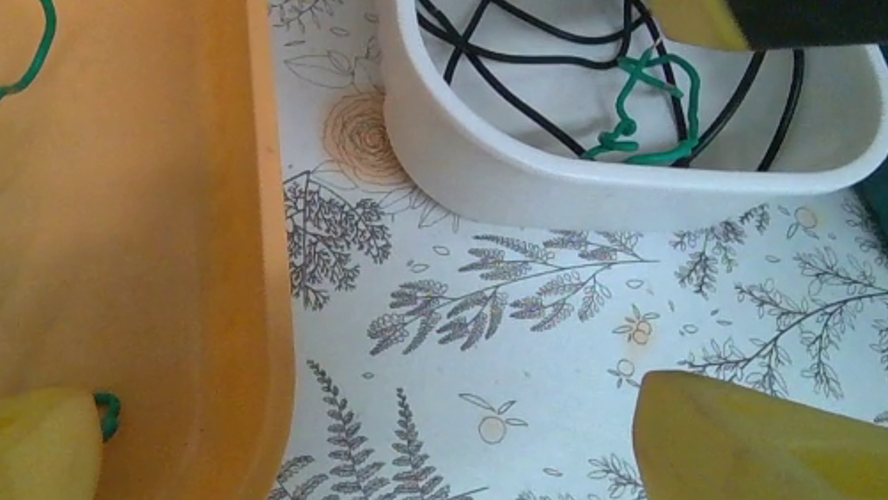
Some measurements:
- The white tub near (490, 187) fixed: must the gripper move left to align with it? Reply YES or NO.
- NO
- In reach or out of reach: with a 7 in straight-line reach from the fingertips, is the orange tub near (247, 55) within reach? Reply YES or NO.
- YES
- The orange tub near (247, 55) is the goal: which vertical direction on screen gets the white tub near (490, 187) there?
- up
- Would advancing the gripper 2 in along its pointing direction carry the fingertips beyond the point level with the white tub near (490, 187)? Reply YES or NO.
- NO
